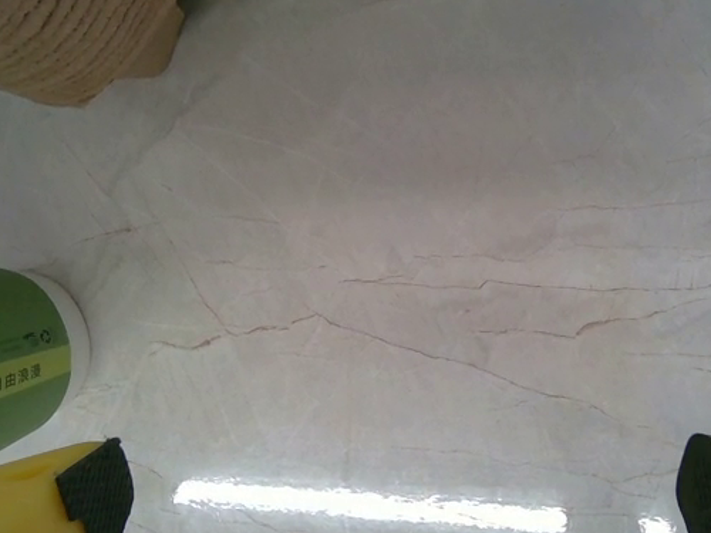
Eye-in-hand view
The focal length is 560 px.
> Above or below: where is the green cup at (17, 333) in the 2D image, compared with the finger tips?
Above
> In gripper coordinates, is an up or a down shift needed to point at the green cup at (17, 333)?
Down
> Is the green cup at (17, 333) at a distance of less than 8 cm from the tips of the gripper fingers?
No
